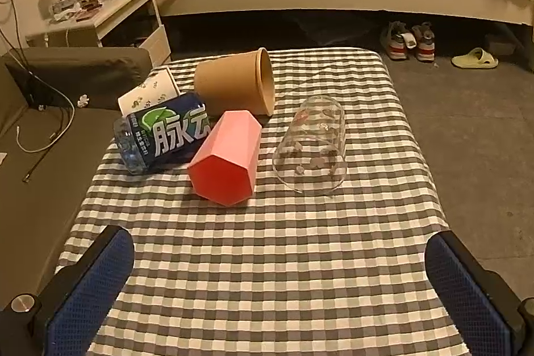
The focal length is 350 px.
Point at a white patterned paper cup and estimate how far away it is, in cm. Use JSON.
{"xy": [148, 92], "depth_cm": 42.2}
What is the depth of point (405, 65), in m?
1.463
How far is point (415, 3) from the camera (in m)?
1.295
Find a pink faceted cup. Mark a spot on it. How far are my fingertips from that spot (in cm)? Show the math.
Where the fingertips would meet: at (283, 224), depth ≈ 12.9 cm
Pink faceted cup: at (228, 159), depth ≈ 31.8 cm
Ahead = object depth - fingertip depth = 31.8 - 12.9 = 18.9 cm
Right of the fingertips ≈ -4.9 cm
Down from the fingertips ≈ -0.8 cm
Straight-line distance = sqrt(ahead^2 + right^2 + down^2) = sqrt(18.9^2 + (-4.9)^2 + (-0.8)^2) = 19.5 cm
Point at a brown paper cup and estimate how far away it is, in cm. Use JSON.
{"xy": [237, 87], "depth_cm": 40.9}
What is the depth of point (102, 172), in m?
0.397
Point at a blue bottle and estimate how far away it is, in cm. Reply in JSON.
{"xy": [162, 137], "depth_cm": 37.0}
